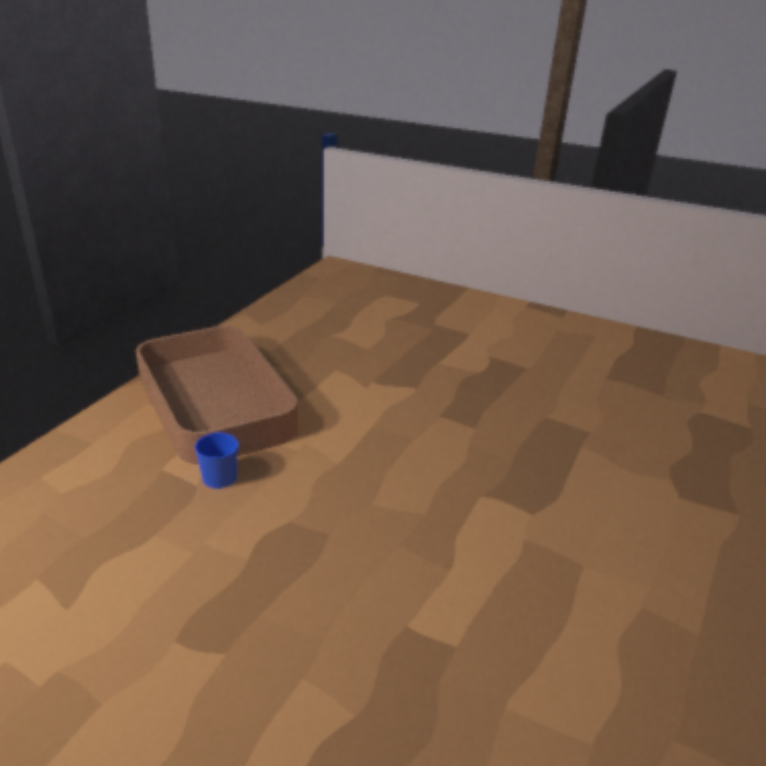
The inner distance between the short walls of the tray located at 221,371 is 240 mm.
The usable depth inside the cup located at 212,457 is 42 mm.
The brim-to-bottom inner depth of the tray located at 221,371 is 39 mm.
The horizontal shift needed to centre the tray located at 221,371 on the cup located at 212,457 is 161 mm.
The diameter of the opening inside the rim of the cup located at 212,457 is 45 mm.
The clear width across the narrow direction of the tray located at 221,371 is 143 mm.
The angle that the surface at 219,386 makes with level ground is 0°.
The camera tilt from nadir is 59°.
